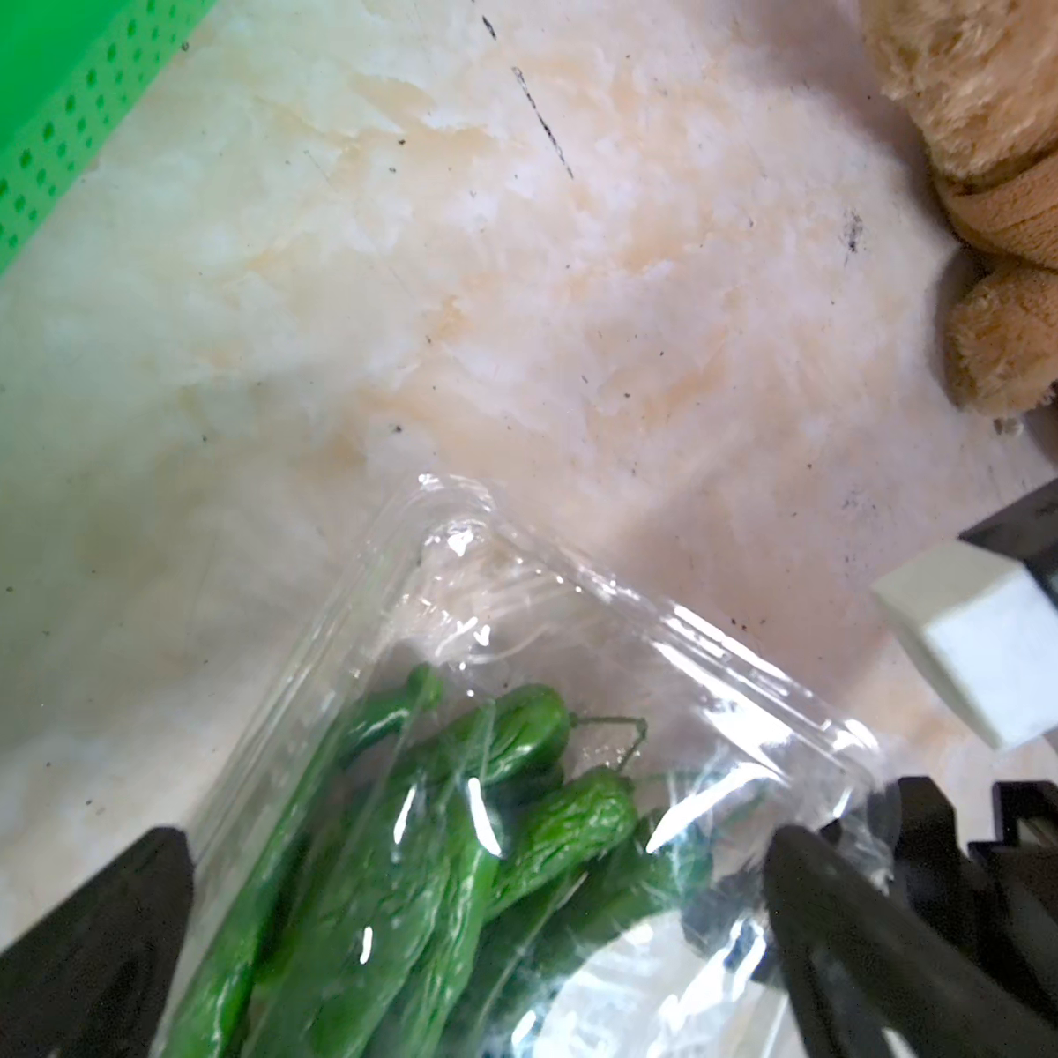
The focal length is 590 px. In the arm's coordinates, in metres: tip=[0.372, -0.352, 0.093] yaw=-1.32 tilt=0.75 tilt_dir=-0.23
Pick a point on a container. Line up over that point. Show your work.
Container: pixel (292, 835)
Spot straight below the gripper: (360, 766)
Offset right in the picture ≈ -0.021 m
Offset up in the picture ≈ -0.008 m
Picture right, in the arm's axes = (cos(yaw), sin(yaw)) = (cos(-1.32), sin(-1.32)) = (0.248, -0.969)
Picture up, in the arm's axes = (-sin(yaw), cos(yaw)) = (0.969, 0.248)
Move = offset right × picture right + offset up × picture up = -0.021 × (0.248, -0.969) + (-0.008) × (0.969, 0.248) = (-0.013, 0.018) m
New position = tip + move = (0.372, -0.352) + (-0.013, 0.018) = (0.359, -0.334) m
Distance to move = √((-0.013)² + 0.018²) = 0.022 m
Lined up before the move (within 0.02 m)? 0.022 ≥ 0.02, so no
